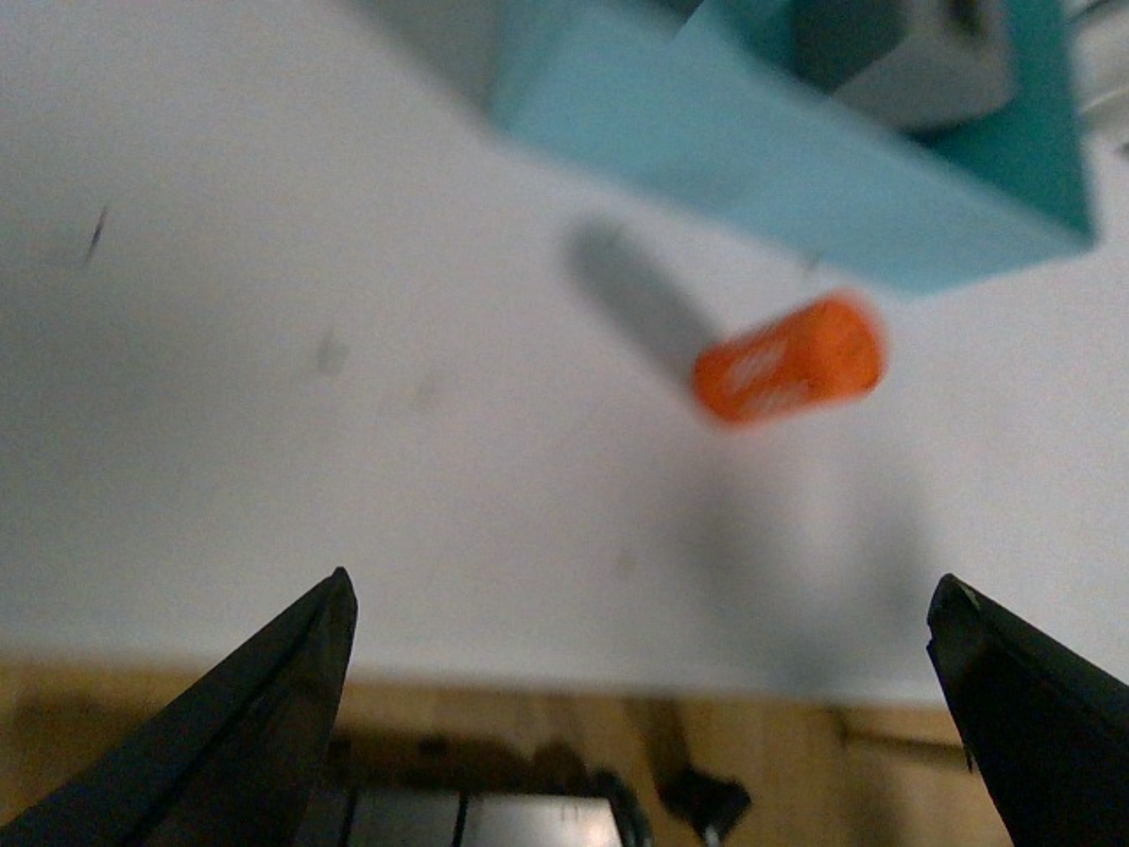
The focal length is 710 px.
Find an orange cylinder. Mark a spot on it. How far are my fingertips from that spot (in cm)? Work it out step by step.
Where the fingertips would meet: at (625, 582), depth ≈ 10.2 cm
Orange cylinder: at (821, 353), depth ≈ 28.6 cm
Forward = object depth − fingertip depth = 28.6 − 10.2 = 18.4 cm
Right of the fingertips ≈ 9.6 cm
Down from the fingertips ≈ -5.4 cm
Total distance = √(forward² + right² + down²) = √(18.4² + 9.6² + (-5.4)²) = 21.4 cm
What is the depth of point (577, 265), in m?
0.34
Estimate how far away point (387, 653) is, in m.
0.27
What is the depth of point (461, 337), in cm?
30.4
